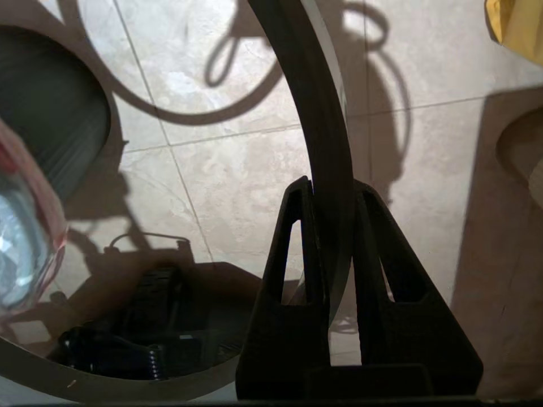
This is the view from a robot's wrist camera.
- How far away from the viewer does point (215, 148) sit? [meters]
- The camera is separated from point (215, 148) by 0.578 meters.
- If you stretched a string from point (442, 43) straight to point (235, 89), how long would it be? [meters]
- The segment joining point (442, 43) and point (235, 89) has a length of 0.295 meters.
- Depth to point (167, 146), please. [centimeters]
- Relative to the camera, point (167, 146) sits at a depth of 57.5 centimeters.
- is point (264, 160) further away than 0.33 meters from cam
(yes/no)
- Yes
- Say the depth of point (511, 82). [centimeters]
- The distance between the lens and point (511, 82) is 51.4 centimeters.
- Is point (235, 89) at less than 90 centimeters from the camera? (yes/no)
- Yes
